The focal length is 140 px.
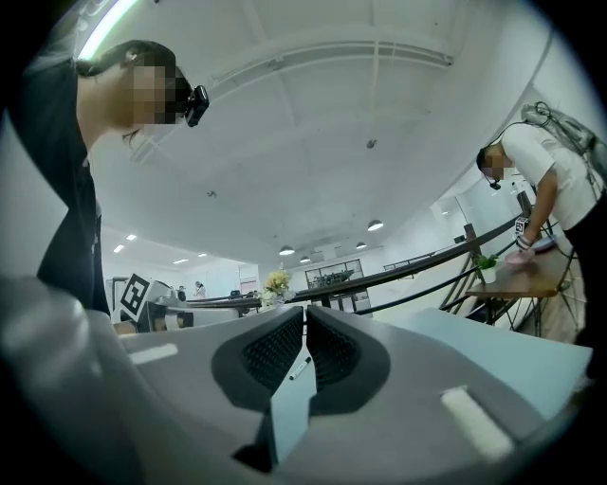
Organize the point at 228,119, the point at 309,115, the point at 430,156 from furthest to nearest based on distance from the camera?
the point at 430,156 > the point at 309,115 > the point at 228,119

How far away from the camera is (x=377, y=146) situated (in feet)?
9.338

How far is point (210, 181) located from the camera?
2770 millimetres

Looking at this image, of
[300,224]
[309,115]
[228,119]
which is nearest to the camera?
[228,119]

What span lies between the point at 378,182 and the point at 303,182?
2.356m

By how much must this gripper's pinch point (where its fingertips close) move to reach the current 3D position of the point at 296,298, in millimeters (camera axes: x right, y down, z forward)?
(-60, 399, 896)

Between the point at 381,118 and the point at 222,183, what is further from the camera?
the point at 222,183

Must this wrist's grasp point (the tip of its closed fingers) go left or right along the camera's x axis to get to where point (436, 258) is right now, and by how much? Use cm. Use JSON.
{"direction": "right", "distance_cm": 101.3}

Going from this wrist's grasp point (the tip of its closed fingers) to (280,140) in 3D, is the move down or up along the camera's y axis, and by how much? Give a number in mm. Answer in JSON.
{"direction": "up", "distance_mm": 1904}

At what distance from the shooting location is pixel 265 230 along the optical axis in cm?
508.1

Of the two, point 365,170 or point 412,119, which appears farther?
point 365,170

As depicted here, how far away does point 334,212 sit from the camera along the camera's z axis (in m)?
5.024

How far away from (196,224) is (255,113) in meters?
2.703

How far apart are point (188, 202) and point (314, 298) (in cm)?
336.9

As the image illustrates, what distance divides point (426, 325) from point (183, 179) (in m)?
4.117

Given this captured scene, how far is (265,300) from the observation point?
0.713 meters

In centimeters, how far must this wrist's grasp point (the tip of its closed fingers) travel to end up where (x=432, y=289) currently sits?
127.5

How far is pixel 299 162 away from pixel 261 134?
3.399ft

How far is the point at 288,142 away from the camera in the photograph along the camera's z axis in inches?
98.89

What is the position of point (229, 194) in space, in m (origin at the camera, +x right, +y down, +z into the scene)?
(-1.895, -1.068, 3.294)

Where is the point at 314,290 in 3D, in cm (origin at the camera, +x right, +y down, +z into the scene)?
(6.4, 38.7, 100.8)

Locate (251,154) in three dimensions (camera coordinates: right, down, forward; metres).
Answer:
(-1.075, -1.647, 2.552)

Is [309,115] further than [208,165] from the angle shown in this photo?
No

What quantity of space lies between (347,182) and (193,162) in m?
3.744

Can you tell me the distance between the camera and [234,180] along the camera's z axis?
297.0cm

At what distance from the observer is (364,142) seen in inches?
107.45

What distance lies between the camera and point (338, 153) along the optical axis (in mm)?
2943
